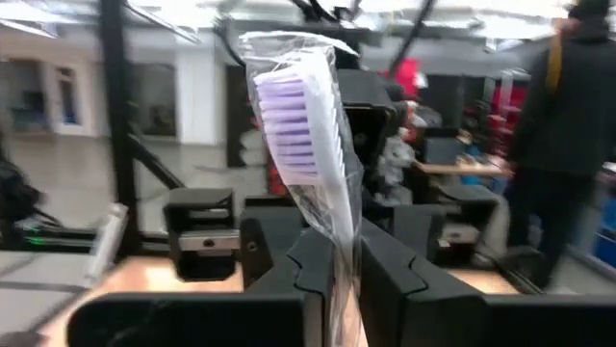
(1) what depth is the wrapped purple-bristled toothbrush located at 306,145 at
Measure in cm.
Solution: 8.8 centimetres
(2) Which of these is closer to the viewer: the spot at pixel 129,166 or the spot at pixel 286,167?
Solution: the spot at pixel 286,167
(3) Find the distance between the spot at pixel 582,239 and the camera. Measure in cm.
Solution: 245.2 centimetres
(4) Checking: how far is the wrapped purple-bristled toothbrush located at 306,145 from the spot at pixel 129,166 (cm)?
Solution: 58.3 centimetres
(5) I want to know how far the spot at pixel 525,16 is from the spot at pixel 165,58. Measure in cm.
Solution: 502.0 centimetres
